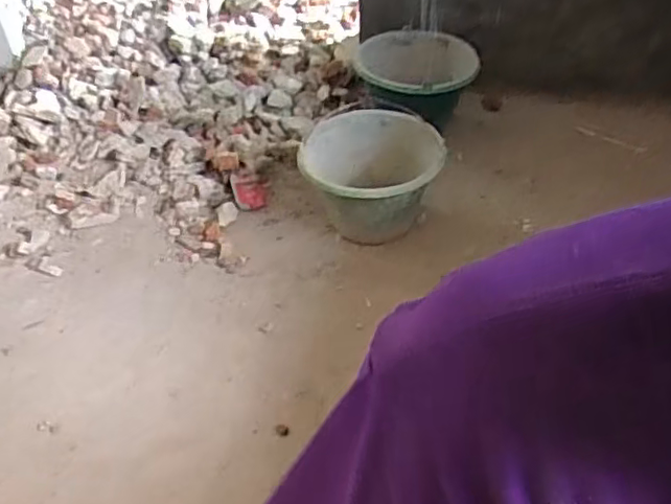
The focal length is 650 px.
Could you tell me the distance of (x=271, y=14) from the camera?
1.76 m

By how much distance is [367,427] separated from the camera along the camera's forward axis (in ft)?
0.67

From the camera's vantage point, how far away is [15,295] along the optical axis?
1.20 m

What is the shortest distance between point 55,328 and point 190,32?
902mm

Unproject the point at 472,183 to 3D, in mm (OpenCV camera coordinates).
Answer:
(290, -144, 1367)

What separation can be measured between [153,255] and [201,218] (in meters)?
0.13

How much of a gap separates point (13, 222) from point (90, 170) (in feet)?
0.65

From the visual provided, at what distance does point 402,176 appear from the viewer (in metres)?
1.32

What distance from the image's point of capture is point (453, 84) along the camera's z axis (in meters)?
1.35

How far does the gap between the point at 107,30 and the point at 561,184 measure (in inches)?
45.76

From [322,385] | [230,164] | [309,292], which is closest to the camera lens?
[322,385]

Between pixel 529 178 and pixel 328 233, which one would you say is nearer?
pixel 328 233

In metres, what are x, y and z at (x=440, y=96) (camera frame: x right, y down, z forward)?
(0.221, -0.326, 1.361)

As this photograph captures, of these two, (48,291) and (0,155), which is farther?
(0,155)

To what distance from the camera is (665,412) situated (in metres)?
0.17

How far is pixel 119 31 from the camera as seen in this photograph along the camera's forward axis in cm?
162.9

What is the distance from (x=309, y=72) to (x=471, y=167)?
503mm

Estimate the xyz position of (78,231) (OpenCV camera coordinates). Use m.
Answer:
(-0.525, -0.042, 1.325)

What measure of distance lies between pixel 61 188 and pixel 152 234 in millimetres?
274

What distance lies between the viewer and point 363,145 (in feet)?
4.20

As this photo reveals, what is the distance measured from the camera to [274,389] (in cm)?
104.7

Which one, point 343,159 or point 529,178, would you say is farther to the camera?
point 529,178

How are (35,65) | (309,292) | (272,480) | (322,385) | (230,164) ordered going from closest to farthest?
1. (272,480)
2. (322,385)
3. (309,292)
4. (230,164)
5. (35,65)
